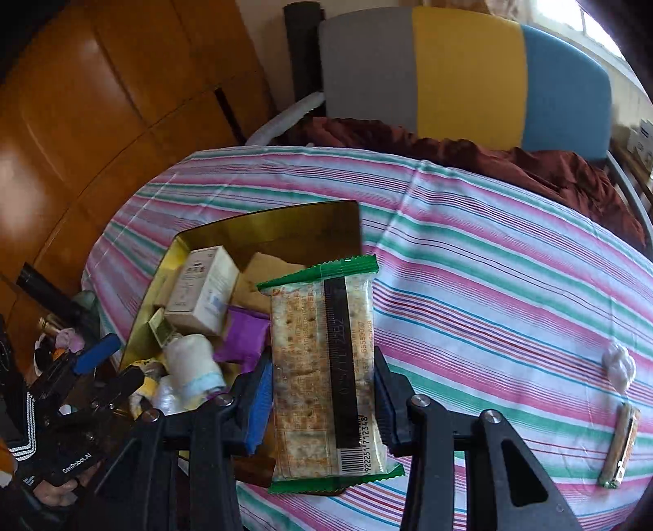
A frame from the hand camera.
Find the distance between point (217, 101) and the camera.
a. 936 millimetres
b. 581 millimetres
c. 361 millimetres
a.

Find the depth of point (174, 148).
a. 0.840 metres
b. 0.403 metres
a.

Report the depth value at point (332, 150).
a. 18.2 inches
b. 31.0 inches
a.

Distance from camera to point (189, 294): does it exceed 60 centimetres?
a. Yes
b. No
b.

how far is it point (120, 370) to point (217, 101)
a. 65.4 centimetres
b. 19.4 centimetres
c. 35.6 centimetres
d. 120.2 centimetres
d.

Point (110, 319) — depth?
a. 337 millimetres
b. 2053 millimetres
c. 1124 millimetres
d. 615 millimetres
a.

